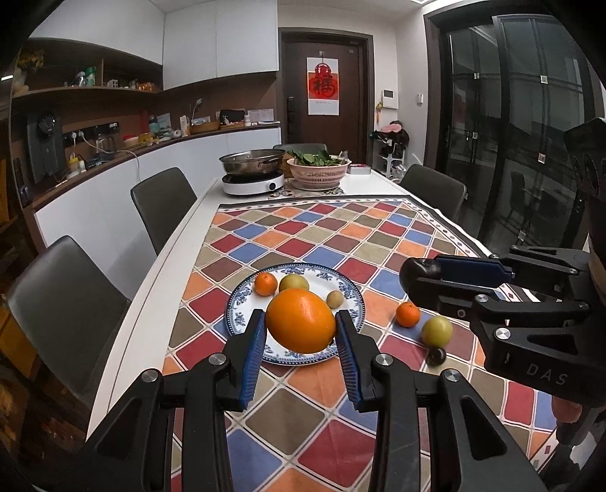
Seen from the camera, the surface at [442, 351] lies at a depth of 0.26 m.
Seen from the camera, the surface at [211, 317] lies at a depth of 0.35 m.
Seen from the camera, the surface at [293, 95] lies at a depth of 1.95 m.
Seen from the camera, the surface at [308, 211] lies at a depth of 0.70 m.
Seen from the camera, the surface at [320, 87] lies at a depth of 1.92 m.
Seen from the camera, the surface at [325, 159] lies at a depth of 0.93 m.
